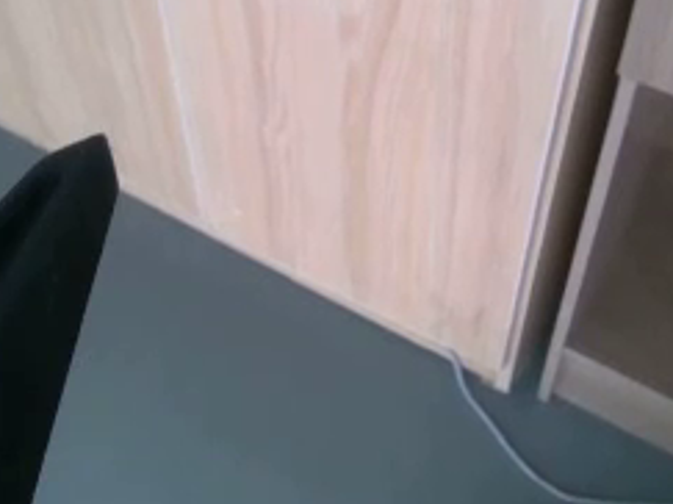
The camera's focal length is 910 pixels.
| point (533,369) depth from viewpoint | 1096 mm |
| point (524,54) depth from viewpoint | 699 mm |
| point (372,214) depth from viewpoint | 945 mm |
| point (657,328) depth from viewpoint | 1010 mm |
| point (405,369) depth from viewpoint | 1113 mm |
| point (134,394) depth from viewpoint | 1114 mm |
